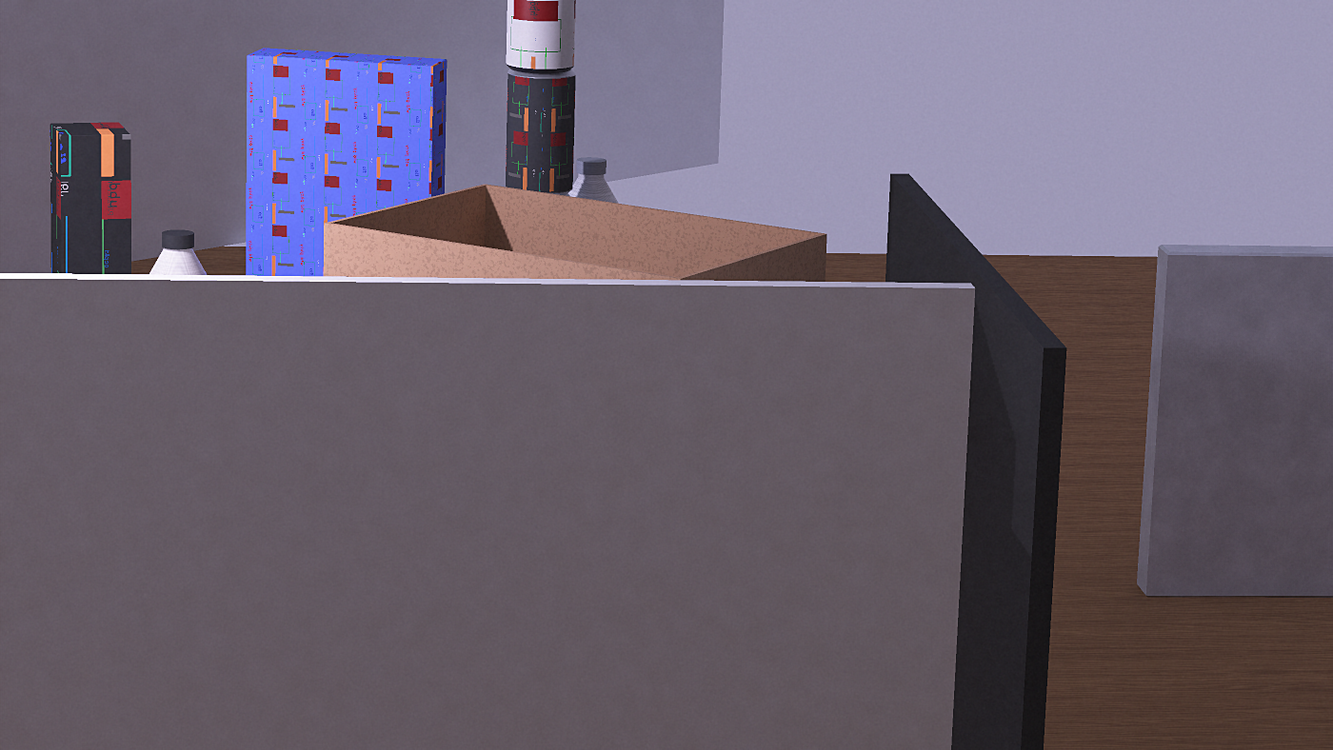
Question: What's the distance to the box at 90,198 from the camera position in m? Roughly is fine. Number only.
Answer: 3.5

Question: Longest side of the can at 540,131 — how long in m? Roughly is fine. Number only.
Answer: 0.1

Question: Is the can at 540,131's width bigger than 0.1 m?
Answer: No

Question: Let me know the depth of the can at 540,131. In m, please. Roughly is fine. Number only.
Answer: 3.6

